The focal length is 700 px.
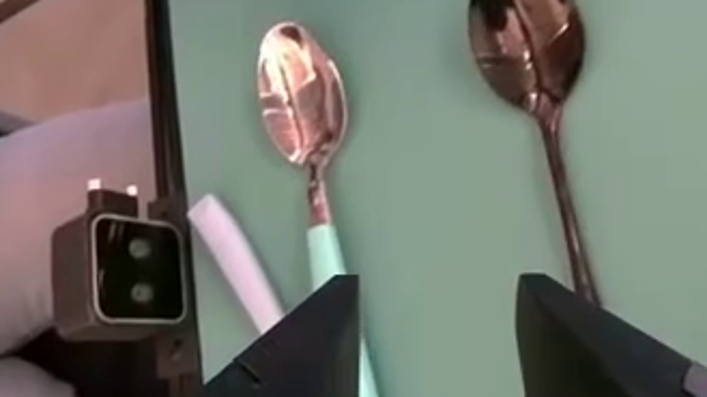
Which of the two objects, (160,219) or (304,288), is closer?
(304,288)

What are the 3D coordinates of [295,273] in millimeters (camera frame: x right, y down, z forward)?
(-22, 30, 279)

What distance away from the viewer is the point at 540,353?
0.10 meters

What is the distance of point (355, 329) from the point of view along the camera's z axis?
9.2 cm

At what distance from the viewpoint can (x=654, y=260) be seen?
0.21 meters

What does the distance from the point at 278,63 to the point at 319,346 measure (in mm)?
217

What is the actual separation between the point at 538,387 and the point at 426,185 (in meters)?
0.16

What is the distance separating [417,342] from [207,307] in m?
0.10

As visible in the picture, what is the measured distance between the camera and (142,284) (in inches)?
11.03

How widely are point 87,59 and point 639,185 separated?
1429 millimetres

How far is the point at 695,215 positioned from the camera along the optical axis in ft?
0.67

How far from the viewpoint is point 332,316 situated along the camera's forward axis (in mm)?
89

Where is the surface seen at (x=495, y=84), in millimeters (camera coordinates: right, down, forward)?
(49, -39, 238)

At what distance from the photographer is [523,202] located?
235mm

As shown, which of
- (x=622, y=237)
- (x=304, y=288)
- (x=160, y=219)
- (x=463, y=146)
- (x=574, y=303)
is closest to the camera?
(x=574, y=303)

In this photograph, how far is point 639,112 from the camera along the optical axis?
0.22 metres

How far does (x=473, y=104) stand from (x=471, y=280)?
6.3 cm

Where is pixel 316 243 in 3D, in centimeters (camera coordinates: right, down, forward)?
(-1.4, 1.7, 27.1)

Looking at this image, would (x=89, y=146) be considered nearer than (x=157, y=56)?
No

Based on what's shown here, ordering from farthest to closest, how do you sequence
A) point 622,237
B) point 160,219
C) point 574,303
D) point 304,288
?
1. point 160,219
2. point 304,288
3. point 622,237
4. point 574,303

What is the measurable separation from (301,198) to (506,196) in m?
0.09

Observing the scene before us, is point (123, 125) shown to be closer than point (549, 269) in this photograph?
No

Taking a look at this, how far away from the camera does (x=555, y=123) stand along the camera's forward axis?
0.760 ft
